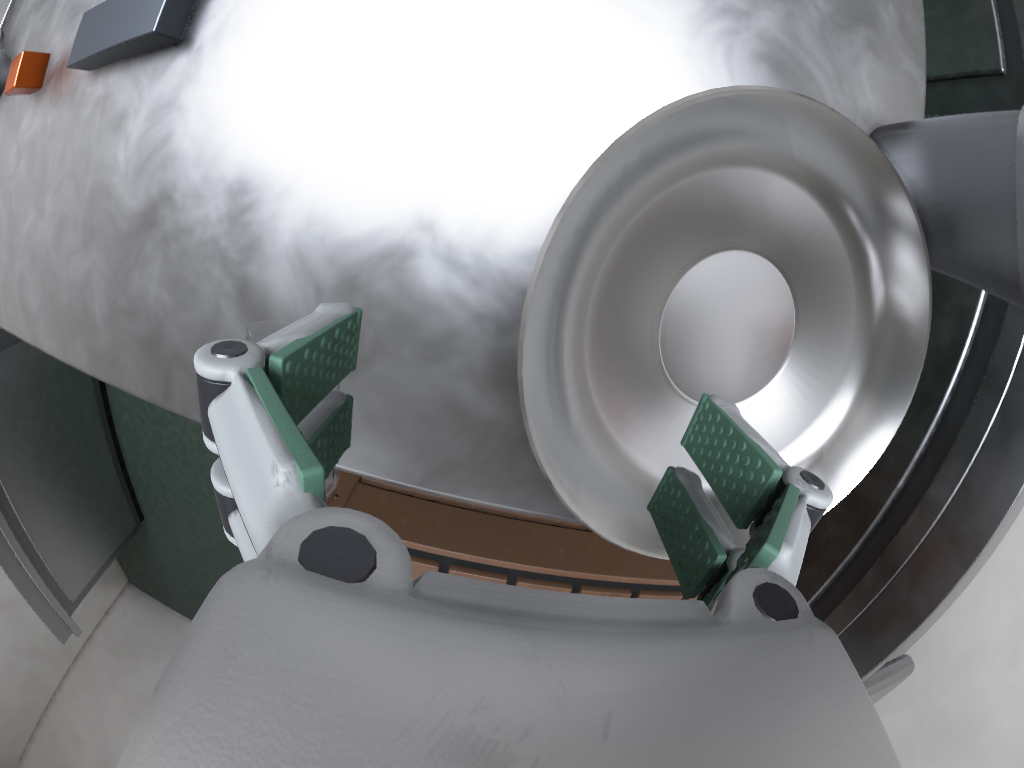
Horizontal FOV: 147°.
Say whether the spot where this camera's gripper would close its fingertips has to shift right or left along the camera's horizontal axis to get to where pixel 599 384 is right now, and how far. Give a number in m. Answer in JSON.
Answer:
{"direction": "right", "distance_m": 0.041}

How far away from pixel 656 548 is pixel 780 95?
223 millimetres

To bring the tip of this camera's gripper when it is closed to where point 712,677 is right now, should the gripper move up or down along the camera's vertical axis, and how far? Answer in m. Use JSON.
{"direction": "down", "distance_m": 0.017}

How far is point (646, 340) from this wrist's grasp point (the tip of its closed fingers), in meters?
0.101

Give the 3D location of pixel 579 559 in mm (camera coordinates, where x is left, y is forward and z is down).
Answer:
(-72, 393, 187)

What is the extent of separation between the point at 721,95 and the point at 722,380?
0.502ft

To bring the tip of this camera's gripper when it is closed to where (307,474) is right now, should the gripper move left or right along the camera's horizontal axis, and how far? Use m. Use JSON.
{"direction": "left", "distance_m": 0.030}

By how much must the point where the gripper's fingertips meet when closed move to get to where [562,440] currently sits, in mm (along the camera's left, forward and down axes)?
(-20, 54, 14)

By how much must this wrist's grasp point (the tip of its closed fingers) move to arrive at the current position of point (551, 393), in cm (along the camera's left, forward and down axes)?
(-1.4, 4.8, -0.8)

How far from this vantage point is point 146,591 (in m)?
2.014

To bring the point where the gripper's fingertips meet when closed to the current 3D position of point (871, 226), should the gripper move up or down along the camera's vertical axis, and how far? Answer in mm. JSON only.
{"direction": "up", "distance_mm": 98}

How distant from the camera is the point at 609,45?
14.4 cm

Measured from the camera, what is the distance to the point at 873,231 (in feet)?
0.470

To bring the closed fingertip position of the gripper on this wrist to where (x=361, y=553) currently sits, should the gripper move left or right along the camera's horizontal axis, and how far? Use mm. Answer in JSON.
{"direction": "left", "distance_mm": 19}

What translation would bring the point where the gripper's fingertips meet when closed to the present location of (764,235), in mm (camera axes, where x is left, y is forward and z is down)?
(-129, 43, -90)

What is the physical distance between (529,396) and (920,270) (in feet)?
0.740

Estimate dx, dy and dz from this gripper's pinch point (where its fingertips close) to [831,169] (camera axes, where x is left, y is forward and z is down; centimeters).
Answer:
(-15.6, 0.5, -11.9)

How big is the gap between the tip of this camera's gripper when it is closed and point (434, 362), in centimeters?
9.9

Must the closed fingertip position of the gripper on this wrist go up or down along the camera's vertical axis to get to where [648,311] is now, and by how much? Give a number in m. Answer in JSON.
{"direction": "up", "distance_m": 0.049}

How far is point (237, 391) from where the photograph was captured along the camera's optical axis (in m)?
0.060
